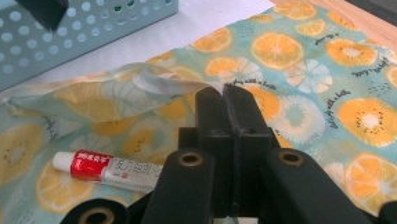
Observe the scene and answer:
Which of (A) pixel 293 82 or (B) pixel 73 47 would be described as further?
(B) pixel 73 47

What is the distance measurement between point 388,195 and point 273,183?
0.181 metres

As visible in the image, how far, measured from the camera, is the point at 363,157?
0.736ft

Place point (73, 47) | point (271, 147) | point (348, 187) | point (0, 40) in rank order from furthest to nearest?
point (73, 47), point (0, 40), point (348, 187), point (271, 147)

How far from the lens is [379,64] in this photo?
273mm

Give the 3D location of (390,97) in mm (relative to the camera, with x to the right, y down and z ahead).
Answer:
(160, -12, 251)

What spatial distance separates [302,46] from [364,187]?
0.484ft

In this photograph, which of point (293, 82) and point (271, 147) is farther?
point (293, 82)

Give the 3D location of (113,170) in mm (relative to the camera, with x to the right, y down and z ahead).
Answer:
(-59, 41, 211)

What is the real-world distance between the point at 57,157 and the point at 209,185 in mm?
193

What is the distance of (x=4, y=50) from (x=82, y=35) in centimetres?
7.0

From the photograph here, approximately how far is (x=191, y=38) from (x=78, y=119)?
0.511 ft

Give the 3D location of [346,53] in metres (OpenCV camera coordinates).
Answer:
(0.142, -0.057, 0.286)

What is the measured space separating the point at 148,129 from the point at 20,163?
98mm

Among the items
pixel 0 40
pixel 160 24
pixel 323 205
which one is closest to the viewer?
pixel 323 205

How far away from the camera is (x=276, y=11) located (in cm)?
33.2

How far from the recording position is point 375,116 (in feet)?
0.801

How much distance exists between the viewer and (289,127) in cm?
24.4

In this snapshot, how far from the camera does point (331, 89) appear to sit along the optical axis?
26.5cm

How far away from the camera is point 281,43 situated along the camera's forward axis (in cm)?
30.4

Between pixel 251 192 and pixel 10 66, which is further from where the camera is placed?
pixel 10 66

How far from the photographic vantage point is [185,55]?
295mm

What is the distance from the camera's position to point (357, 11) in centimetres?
36.9
